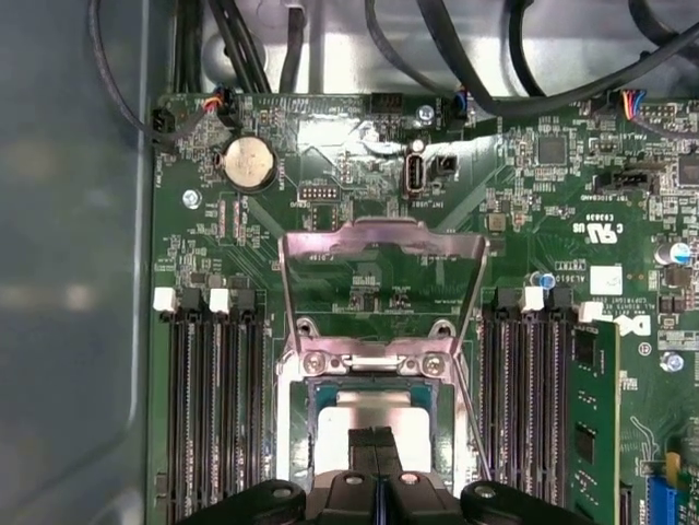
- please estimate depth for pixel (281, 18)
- 19.5 cm
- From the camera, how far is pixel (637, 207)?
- 17.5 cm
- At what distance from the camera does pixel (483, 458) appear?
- 17.0 cm
